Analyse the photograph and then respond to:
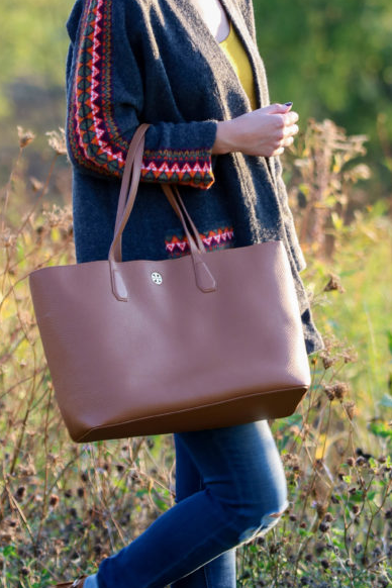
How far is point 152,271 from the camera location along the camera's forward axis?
4.22 meters

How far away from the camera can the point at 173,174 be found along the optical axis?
169 inches

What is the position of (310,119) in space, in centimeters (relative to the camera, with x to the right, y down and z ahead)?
(34, -52, 658)

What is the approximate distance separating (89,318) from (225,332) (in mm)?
283

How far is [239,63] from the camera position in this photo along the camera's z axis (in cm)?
479

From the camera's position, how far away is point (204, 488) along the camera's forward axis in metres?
4.70

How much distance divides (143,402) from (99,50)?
689 millimetres

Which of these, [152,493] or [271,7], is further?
[271,7]

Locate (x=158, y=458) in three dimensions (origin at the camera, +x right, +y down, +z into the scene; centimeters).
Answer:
(-11, 50, 664)

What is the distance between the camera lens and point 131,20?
4.21 metres

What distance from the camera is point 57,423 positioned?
6.24 meters

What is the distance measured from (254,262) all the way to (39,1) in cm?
4415

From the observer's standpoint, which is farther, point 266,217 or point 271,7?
point 271,7

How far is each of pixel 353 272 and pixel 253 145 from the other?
278 centimetres

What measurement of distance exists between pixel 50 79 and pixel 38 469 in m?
49.3

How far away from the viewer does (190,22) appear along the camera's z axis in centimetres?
444

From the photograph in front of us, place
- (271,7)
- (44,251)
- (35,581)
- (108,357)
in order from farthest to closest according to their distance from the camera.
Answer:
(271,7) → (44,251) → (35,581) → (108,357)

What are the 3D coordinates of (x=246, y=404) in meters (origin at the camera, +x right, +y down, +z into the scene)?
(0.10, 0.21, 4.24)

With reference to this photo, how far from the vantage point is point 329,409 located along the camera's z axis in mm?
5717

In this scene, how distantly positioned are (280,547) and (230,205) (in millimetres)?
1152

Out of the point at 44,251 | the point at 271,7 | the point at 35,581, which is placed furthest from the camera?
the point at 271,7

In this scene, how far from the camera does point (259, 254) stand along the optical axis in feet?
14.3

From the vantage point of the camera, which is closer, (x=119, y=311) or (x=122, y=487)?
(x=119, y=311)
